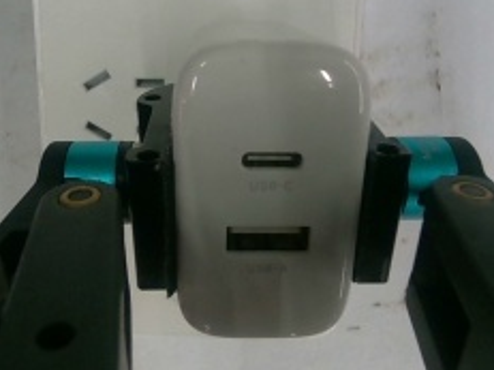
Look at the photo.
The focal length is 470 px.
**Grasp planning: width of the white charger?**
About 3.3 cm.

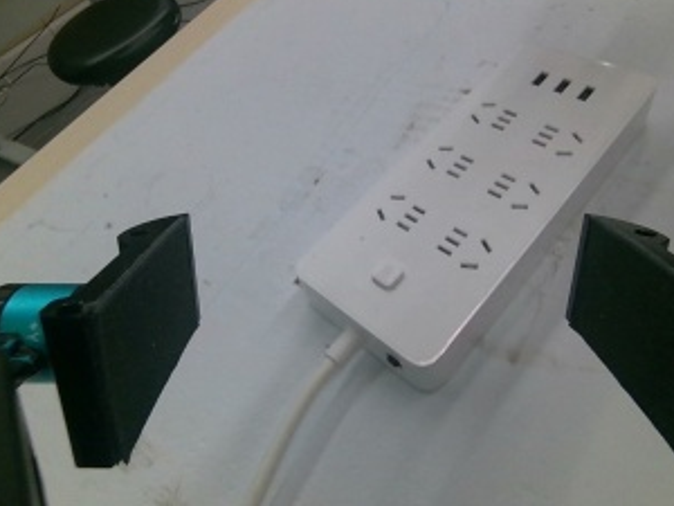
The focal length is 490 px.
**Grasp planning: width of the power strip?**
About 8.7 cm.

